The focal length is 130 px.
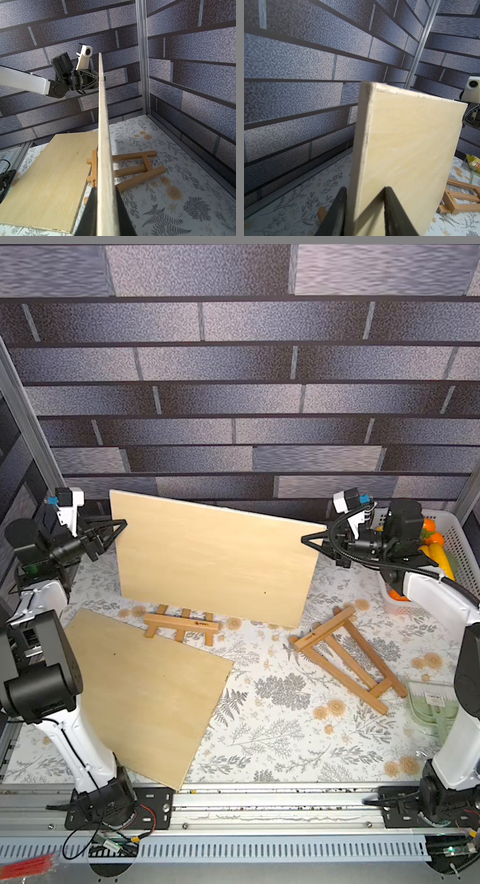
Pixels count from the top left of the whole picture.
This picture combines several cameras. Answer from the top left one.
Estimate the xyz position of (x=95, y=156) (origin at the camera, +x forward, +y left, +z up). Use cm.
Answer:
(54.8, 9.8, -15.1)

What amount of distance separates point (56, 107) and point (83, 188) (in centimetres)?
45.3

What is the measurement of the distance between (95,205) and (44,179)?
531mm

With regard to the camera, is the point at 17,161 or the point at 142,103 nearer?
the point at 17,161

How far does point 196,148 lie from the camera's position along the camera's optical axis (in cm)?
55.1

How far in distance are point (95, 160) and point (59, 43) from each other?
1.730 ft

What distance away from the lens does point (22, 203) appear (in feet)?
1.36

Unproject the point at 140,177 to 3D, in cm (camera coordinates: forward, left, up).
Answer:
(43.6, -7.0, -18.0)

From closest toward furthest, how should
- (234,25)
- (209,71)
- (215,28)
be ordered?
(234,25) → (215,28) → (209,71)

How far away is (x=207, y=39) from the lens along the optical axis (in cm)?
40.4

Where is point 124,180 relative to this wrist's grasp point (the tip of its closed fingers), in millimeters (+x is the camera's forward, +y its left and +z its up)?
(369, -31, -153)

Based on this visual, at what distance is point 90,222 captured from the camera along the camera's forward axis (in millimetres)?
62

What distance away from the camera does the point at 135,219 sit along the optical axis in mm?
359

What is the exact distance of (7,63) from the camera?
56.5 cm

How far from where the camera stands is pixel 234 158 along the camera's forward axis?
0.41m

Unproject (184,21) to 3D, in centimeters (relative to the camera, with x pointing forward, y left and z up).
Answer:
(45.9, -21.2, 29.3)

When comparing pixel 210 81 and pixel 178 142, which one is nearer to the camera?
pixel 210 81

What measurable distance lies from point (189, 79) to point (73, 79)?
413 millimetres

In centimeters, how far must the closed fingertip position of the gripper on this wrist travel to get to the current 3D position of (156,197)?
37.1

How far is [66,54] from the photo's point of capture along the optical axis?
0.48m

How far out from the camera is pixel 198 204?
1.239ft

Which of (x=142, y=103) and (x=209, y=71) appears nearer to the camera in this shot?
(x=209, y=71)

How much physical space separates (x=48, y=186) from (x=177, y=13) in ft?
2.39

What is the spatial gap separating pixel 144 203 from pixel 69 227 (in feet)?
0.72

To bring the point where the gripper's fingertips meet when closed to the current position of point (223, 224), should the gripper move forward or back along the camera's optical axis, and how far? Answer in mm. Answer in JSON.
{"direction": "forward", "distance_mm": 240}

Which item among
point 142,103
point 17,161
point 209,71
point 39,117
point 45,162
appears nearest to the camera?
point 209,71

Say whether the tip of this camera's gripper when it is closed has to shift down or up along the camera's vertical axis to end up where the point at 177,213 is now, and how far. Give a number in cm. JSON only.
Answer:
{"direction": "down", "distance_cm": 18.1}
